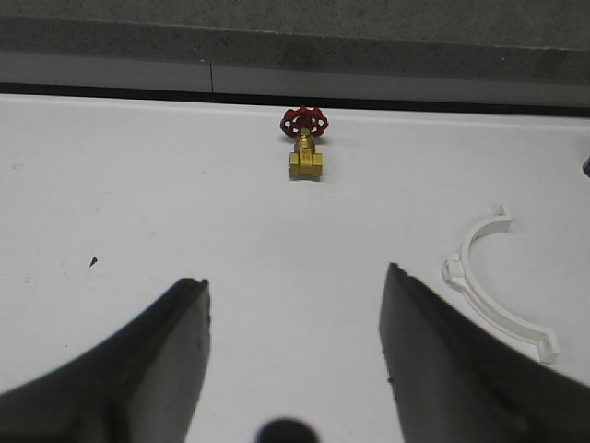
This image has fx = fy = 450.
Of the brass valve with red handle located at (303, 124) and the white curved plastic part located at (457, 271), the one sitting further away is the brass valve with red handle.
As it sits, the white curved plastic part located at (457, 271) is 1.9 cm tall.
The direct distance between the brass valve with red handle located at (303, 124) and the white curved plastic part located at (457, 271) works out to 21.9 cm.
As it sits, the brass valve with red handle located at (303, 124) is 4.1 cm tall.
